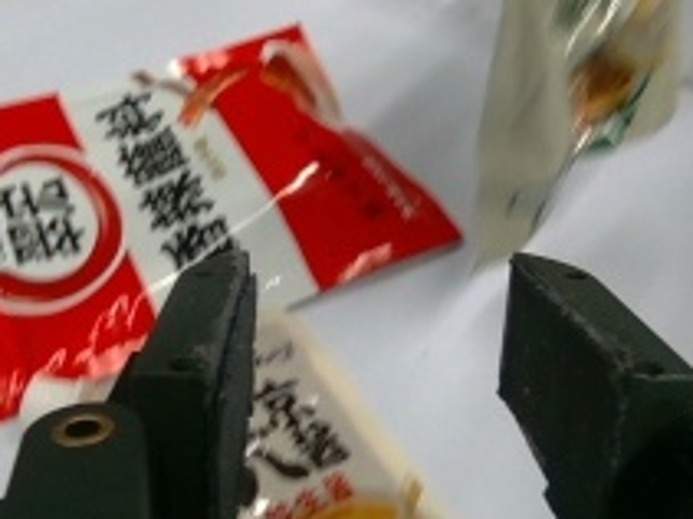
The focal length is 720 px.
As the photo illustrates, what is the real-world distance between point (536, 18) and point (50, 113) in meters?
0.219

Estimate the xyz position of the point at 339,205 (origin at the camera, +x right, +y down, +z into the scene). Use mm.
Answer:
(-3, -21, 285)

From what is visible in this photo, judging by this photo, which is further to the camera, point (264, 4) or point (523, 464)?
point (264, 4)

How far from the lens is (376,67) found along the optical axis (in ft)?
1.233

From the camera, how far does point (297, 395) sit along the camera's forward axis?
22.7 cm

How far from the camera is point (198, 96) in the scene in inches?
12.64

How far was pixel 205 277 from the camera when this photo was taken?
9.6 cm

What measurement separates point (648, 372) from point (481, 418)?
0.174m

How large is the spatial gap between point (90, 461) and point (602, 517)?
5.3 centimetres

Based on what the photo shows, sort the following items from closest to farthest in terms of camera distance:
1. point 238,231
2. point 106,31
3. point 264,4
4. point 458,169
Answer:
1. point 238,231
2. point 458,169
3. point 106,31
4. point 264,4

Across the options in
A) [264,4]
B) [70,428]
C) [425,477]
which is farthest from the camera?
[264,4]

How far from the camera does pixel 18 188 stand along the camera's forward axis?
0.288m

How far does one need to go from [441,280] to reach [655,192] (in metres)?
0.116

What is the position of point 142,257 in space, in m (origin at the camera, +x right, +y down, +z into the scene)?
(-0.077, -0.001, 0.266)

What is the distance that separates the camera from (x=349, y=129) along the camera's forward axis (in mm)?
332

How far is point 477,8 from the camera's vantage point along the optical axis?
1.385 ft

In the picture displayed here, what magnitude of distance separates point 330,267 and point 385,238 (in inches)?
1.04

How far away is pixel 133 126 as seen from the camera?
1.030 ft

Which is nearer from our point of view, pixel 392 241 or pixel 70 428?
pixel 70 428

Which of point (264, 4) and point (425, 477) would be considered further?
point (264, 4)

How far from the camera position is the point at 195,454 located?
0.237 feet

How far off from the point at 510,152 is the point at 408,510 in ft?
0.368

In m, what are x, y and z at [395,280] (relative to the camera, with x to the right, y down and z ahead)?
(0.019, 0.008, 0.279)
